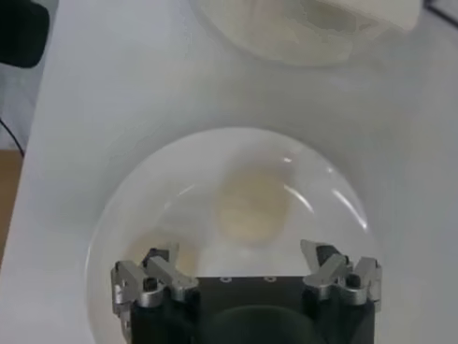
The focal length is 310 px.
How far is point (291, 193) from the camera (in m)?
0.352
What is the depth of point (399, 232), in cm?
38.1
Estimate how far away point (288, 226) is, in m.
0.355
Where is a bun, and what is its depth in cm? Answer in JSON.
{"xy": [250, 206], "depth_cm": 34.9}
